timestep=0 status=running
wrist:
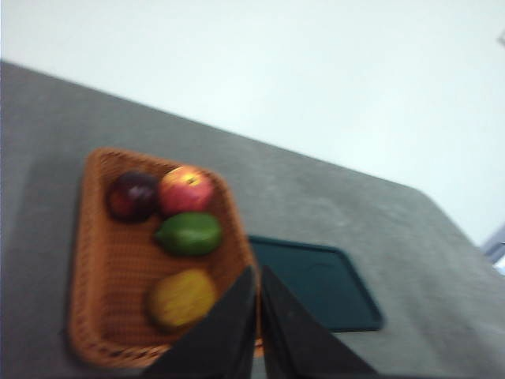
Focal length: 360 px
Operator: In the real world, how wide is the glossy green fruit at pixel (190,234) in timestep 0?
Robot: About 0.053 metres
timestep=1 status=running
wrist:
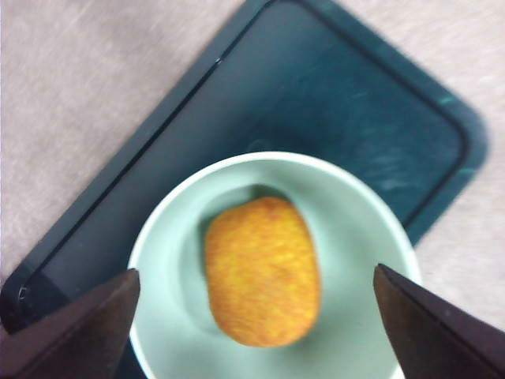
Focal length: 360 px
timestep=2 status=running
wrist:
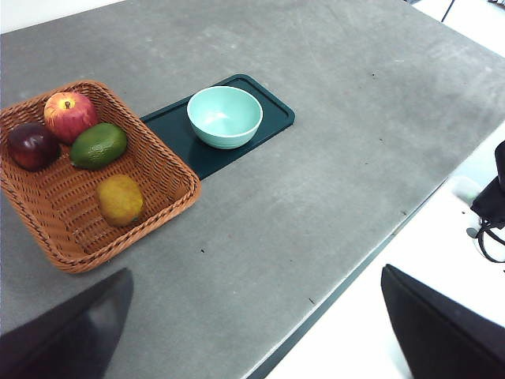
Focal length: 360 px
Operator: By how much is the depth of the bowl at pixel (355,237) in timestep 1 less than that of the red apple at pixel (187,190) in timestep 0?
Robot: 0.292 metres
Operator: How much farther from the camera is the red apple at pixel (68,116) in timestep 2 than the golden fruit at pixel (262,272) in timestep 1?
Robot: 0.342 metres
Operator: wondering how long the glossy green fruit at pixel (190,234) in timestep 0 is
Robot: About 0.083 metres
